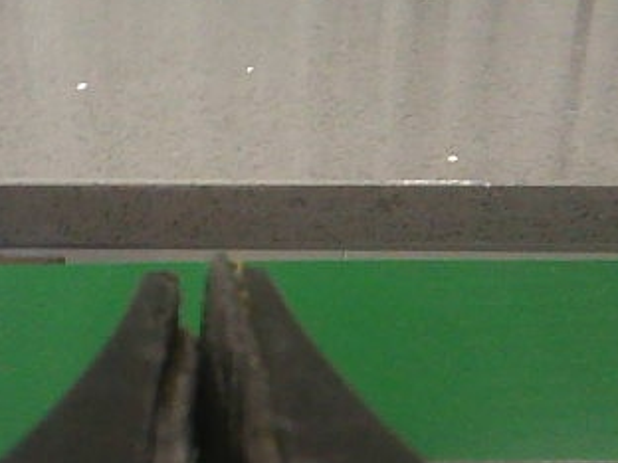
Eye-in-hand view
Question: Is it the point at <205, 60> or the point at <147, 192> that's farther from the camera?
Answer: point at <205, 60>

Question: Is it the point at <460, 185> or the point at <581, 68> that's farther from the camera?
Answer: point at <581, 68>

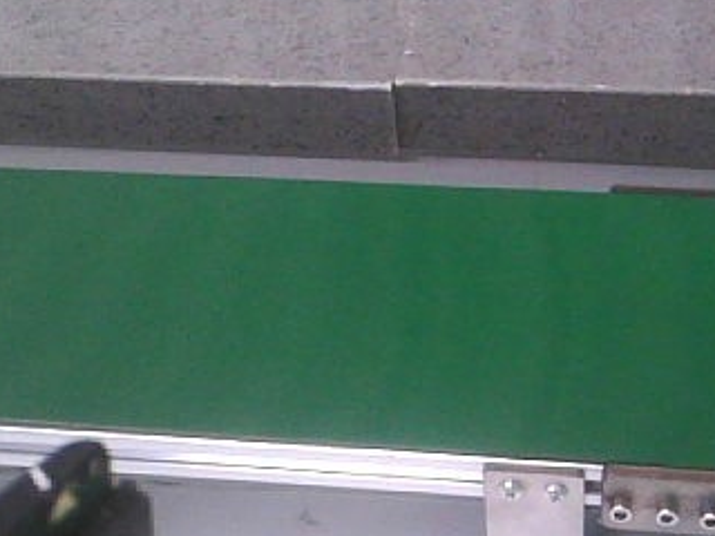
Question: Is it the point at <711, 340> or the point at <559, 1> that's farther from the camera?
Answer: point at <559, 1>

